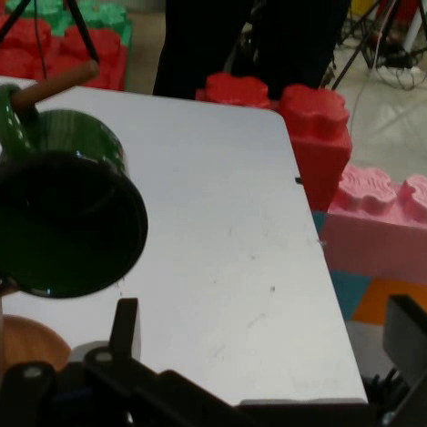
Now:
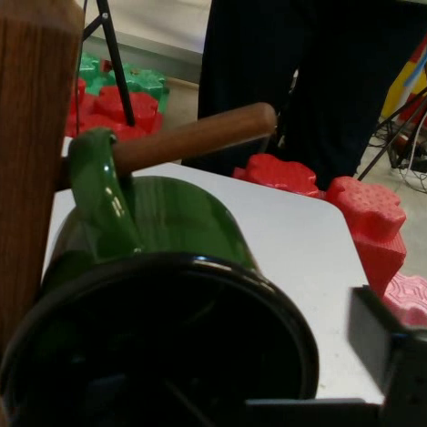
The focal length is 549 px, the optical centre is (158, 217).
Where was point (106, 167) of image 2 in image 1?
[7, 108]
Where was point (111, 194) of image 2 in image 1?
[12, 124]
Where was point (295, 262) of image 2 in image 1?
[237, 165]
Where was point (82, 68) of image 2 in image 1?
[45, 12]
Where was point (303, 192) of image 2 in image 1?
[256, 104]
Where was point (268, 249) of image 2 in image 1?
[214, 158]
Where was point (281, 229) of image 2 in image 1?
[227, 140]
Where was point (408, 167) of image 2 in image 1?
[384, 65]
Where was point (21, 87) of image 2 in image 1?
out of view
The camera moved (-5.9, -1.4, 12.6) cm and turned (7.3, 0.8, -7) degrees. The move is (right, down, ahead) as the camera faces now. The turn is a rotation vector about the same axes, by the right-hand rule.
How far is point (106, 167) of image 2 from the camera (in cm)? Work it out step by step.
Same point in image 1: (7, 108)
Lens distortion: small
Without the rotation = (7, 108) rotated by (-7.3, -0.8, 7) degrees = (12, 161)
Shift in x = 12 − 106 = -94 px
Pixels from centre = 12 − 158 = -146 px
Depth = (focal length × move right − pixels from centre × move ahead) / shift = (549 × (-5.9) − (-146) × 12.6) / (-94) = (-3239.1 − (-1839.6)) / (-94) = -1399.5 / (-94) = 14.9 cm
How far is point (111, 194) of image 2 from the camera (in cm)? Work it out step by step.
Same point in image 1: (12, 124)
Lens distortion: small
Without the rotation = (12, 124) rotated by (-7.3, -0.8, 7) degrees = (14, 177)
Shift in x = 14 − 111 = -97 px
Pixels from centre = 14 − 158 = -144 px
Depth = (focal length × move right − pixels from centre × move ahead) / shift = (549 × (-5.9) − (-144) × 12.6) / (-97) = (-3239.1 − (-1814.4)) / (-97) = -1424.7 / (-97) = 14.7 cm
